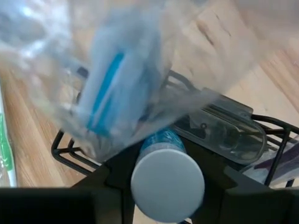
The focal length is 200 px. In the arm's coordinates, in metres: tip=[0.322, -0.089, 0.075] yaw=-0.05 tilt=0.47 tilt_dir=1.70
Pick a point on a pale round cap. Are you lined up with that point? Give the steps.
Pale round cap: at (167, 179)
Where the gripper would land: (158, 147)
Offset right in the image ≈ 0.002 m
Offset up in the image ≈ -0.008 m
Image right, in the arm's axes = (cos(yaw), sin(yaw)) = (cos(-0.05), sin(-0.05)) = (0.999, -0.050)
Image up, in the arm's axes = (-sin(yaw), cos(yaw)) = (0.050, 0.999)
Move = offset right * image right + offset up * image up = 0.002 * (0.999, -0.050) + (-0.008) * (0.050, 0.999) = (0.002, -0.008) m
Goal = tip + move = (0.322, -0.089) + (0.002, -0.008) = (0.324, -0.097) m
Distance to move = sqrt(0.002^2 + (-0.008)^2) = 0.008 m
Lined up (within 0.02 m)? 0.008 < 0.02, so yes
